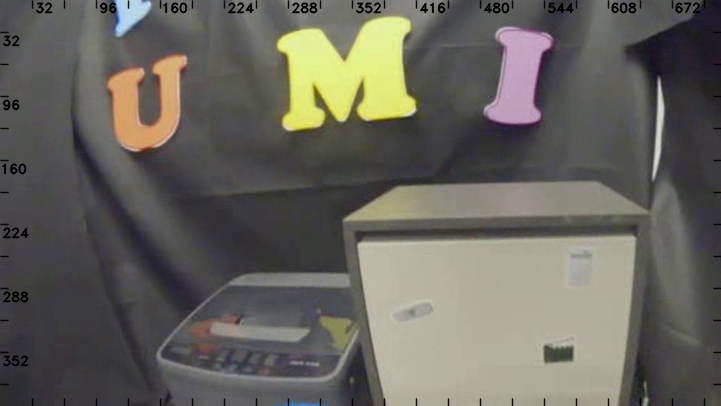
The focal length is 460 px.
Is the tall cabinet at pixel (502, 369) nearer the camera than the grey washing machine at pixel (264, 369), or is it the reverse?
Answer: The tall cabinet.
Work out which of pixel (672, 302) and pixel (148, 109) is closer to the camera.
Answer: Pixel (672, 302).
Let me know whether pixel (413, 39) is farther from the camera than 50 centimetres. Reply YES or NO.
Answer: YES.
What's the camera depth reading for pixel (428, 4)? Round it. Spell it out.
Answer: One hundred eight centimetres.
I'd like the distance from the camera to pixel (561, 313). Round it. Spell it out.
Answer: Fifty centimetres.
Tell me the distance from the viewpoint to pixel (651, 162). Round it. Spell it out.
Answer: Ninety-four centimetres.
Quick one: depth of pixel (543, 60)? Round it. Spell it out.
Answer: One hundred eight centimetres.
